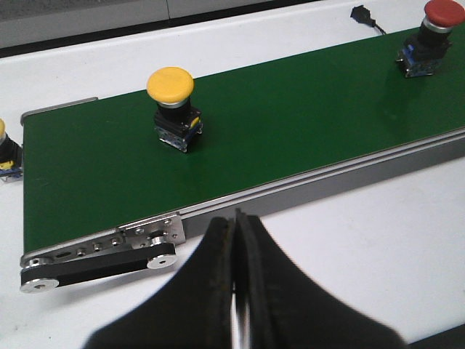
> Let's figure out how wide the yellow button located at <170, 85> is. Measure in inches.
1.5 inches.
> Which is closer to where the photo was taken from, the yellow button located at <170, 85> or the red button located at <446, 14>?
The yellow button.
